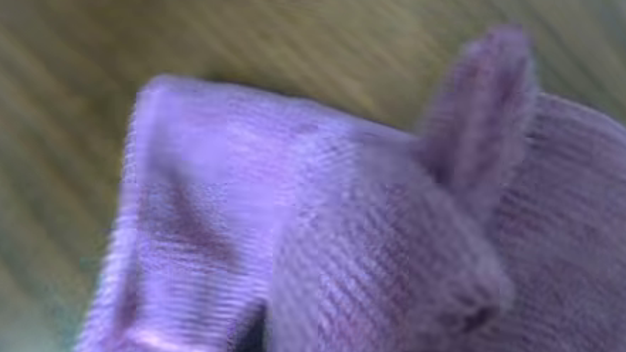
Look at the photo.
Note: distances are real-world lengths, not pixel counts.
(1) Report the point-to-point distance between the point at (x=554, y=63) and the point at (x=50, y=145). Tell me briefly.
Solution: Roughly 19.2 cm.
(2) How far apart, point to point, are the point at (x=85, y=195) and the point at (x=402, y=7)? Tell me briefly.
Solution: Around 13.4 cm.
(3) How far is the point at (x=402, y=7) beyond the point at (x=85, y=195) as seen from the camera? Answer in a sentence.
Solution: The point at (x=402, y=7) is farther by 3.1 cm.
(4) Which has more distance from the camera: the point at (x=554, y=63) or the point at (x=240, y=180)? Answer in a sentence.
Solution: The point at (x=554, y=63), it's more distant.
(5) please estimate depth for the point at (x=182, y=115)
Tell me briefly.
Solution: Depth: 13.3 cm.
(6) Depth of the point at (x=182, y=230) from the viewer? Tell me briefly.
Solution: Estimated at 13.0 cm.
(7) Could you estimate how far the point at (x=50, y=145) is from the camera? Answer in a sentence.
Solution: The camera is 14.9 cm from the point at (x=50, y=145).
(8) Kindly provide the distance between the point at (x=182, y=115) and the point at (x=182, y=230). Answer in a sentence.
Solution: It's about 3.3 cm.
